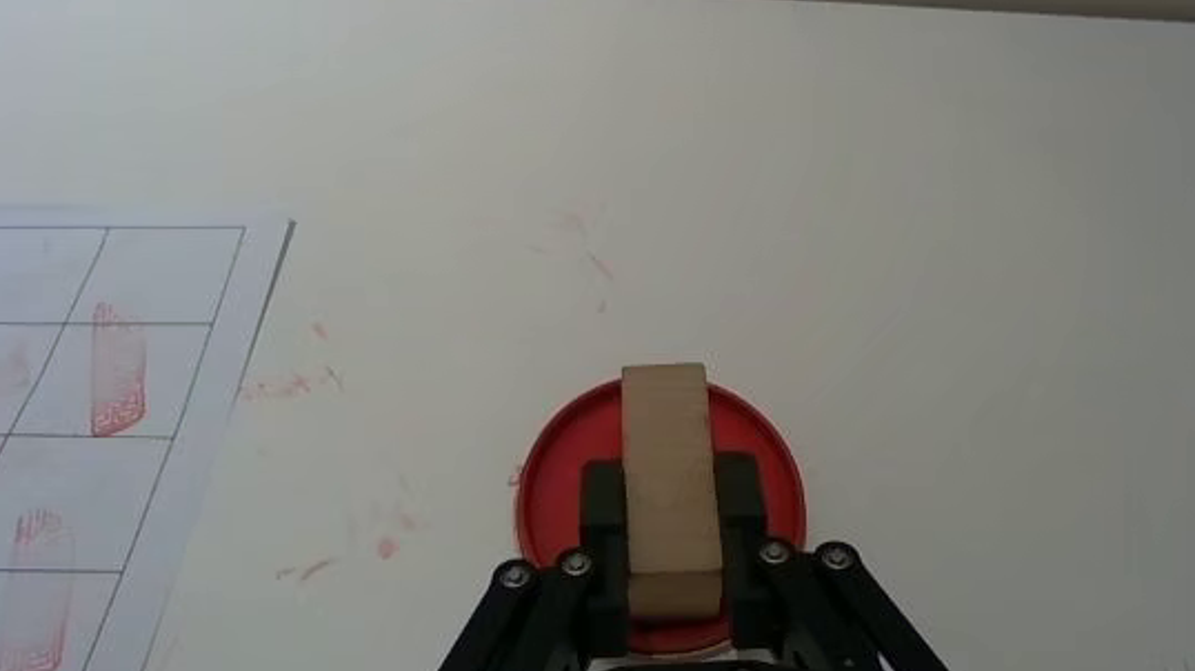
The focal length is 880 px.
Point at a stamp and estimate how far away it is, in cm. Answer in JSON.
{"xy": [669, 441], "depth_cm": 16.9}
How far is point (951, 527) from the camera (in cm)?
22.6
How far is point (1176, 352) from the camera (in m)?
0.262
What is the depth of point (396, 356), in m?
0.249
